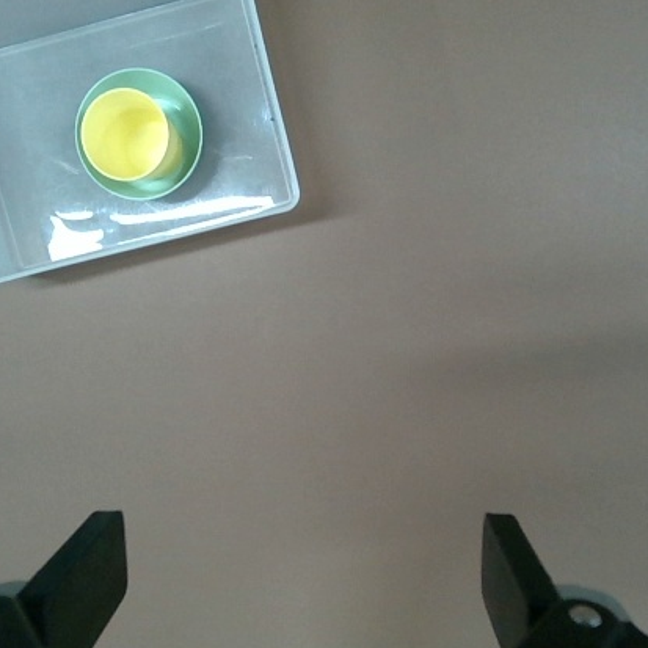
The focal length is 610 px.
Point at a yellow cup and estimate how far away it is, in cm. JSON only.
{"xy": [129, 140], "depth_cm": 54.8}
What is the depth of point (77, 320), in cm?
62.6
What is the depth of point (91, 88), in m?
0.598
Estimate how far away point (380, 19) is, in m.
0.586
